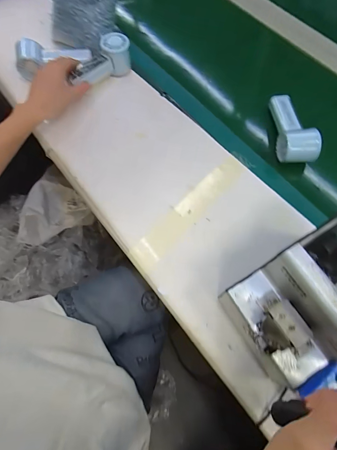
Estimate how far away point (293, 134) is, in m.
0.463
